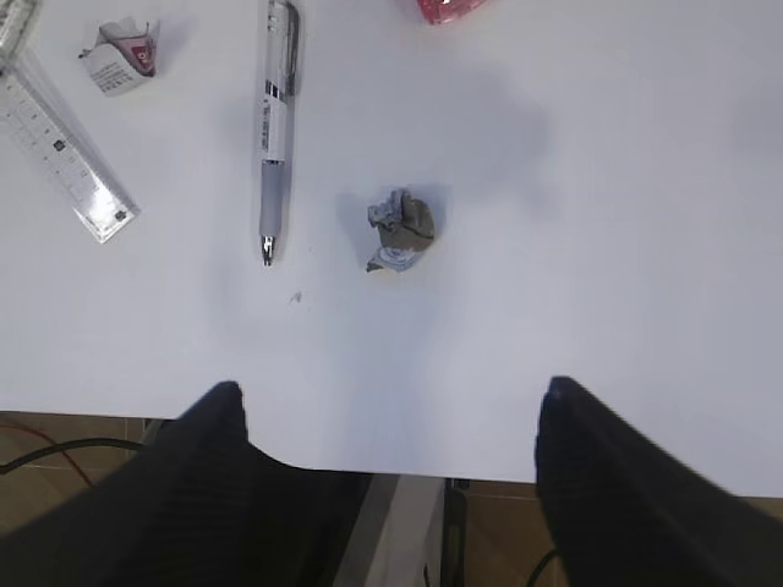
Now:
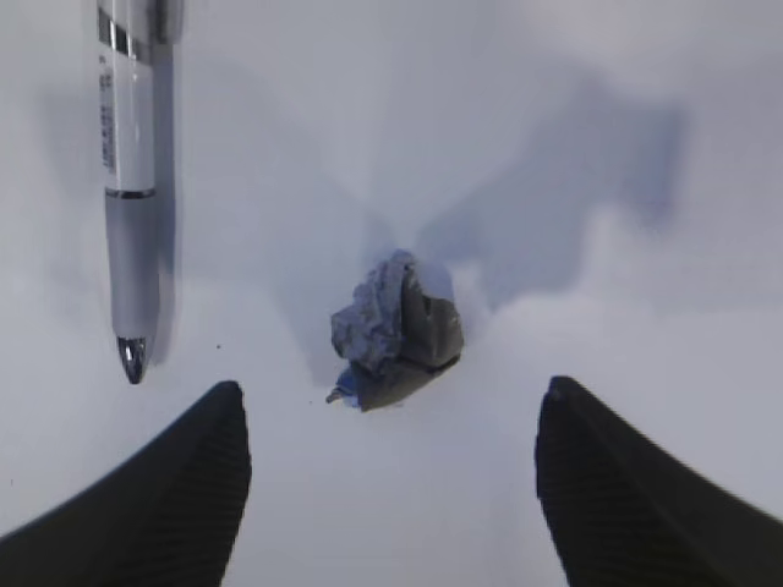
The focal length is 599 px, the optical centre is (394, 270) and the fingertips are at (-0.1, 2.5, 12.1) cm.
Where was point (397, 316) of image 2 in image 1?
[399, 209]
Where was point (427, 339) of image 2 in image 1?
[413, 215]
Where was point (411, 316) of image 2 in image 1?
[406, 208]
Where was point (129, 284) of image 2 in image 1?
[270, 207]
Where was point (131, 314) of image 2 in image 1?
[270, 224]
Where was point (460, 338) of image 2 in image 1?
[431, 221]
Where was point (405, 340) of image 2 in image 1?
[403, 218]
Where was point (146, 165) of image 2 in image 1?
[282, 146]
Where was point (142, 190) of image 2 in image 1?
[279, 160]
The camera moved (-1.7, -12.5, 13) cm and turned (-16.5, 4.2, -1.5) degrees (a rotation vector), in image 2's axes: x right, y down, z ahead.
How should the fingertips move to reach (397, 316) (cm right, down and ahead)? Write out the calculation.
In image 1: (399, 209)
Lens distortion: small
Without the rotation = (399, 209) rotated by (16.5, -4.2, 1.5) degrees = (358, 23)
Parallax in y = 23 - 316 = -293 px
Pixels from centre = 23 - 270 = -247 px
Depth = (focal length · move down - pixels from centre · move ahead) / parallax = (599 · (-12.5) - (-247) · 13) / (-293) = (-7487.5 - (-3211)) / (-293) = -4276.5 / (-293) = 14.6 cm
Right of the camera = (x - centre x) · depth / focal length = (397 - 394) · 14.6 / 599 = 0.1 cm
Down from the camera = (y - centre y) · depth / focal length = (316 - 270) · 14.6 / 599 = 1.1 cm
Offset = (right, down, depth) - fingertips = (0.1, 1.1, 14.6) - (-0.1, 2.5, 12.1) = (0.2, -1.4, 2.5) cm
Would closing now pinch that exact spot? no
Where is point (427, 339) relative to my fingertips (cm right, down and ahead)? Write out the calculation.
In image 1: (413, 215)
Lens distortion: small
Without the rotation = (413, 215) rotated by (16.5, -4.2, 1.5) degrees = (372, 31)
Parallax in y = 31 - 339 = -308 px
Pixels from centre = 31 - 270 = -239 px
Depth = (focal length · move down - pixels from centre · move ahead) / parallax = (599 · (-12.5) - (-239) · 13) / (-308) = (-7487.5 - (-3107)) / (-308) = -4380.5 / (-308) = 14.2 cm
Right of the camera = (x - centre x) · depth / focal length = (427 - 394) · 14.2 / 599 = 0.8 cm
Down from the camera = (y - centre y) · depth / focal length = (339 - 270) · 14.2 / 599 = 1.6 cm
Offset = (right, down, depth) - fingertips = (0.8, 1.6, 14.2) - (-0.1, 2.5, 12.1) = (0.9, -0.9, 2.1) cm
Would closing now pinch that exact spot? no
